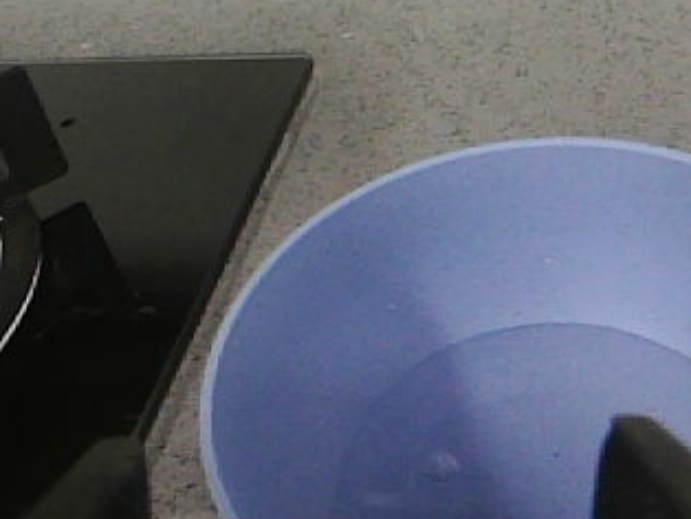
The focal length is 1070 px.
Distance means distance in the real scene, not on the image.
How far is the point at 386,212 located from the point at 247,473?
0.267 ft

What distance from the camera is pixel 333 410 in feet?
0.962

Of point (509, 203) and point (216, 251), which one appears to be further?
point (216, 251)

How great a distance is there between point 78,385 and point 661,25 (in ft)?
0.894

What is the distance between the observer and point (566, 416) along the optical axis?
0.296 m

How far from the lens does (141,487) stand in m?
0.111

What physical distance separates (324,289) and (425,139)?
149 millimetres

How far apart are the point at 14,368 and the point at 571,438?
7.33 inches

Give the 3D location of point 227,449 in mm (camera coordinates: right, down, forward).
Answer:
(-26, 42, 241)

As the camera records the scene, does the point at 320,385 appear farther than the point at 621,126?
No

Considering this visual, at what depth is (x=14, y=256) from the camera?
39.3 centimetres

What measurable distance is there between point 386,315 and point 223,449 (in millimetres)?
80

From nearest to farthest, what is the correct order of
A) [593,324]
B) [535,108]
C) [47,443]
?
[593,324] → [47,443] → [535,108]

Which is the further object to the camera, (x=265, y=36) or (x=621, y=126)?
(x=265, y=36)

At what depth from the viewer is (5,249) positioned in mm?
396

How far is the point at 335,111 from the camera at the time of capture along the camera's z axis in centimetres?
44.6

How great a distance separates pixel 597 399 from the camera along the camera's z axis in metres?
0.296

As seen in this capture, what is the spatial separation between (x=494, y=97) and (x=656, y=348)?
0.164 m

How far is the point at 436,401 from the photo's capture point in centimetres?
30.6

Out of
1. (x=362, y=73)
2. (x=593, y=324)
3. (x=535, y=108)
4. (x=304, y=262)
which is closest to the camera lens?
(x=304, y=262)

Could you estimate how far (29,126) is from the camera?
0.400 m

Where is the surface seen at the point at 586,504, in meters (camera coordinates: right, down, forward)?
(0.062, 0.063, 0.278)

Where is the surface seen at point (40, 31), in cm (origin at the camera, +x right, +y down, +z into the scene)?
(-15.2, -11.4, 54.1)
